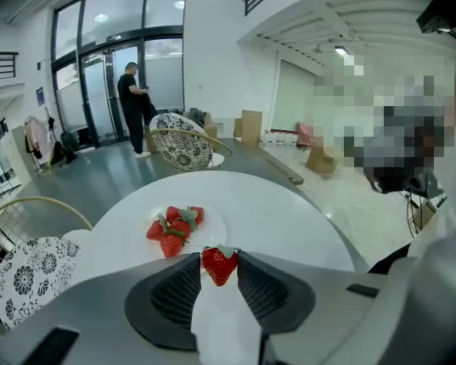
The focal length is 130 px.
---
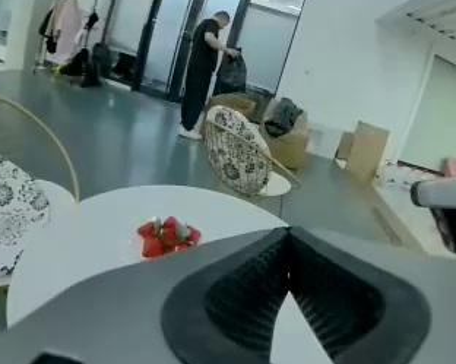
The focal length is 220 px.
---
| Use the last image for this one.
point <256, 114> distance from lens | 2.972 m |
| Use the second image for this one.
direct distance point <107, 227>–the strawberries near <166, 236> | 0.123 m |
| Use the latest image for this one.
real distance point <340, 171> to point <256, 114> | 1.485 m |
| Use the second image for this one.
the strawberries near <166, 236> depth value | 0.395 m |
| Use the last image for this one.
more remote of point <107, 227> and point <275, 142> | point <275, 142> |
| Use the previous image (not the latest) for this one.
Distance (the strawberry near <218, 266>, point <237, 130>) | 3.517 m |
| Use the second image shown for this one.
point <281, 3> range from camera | 2.634 m |
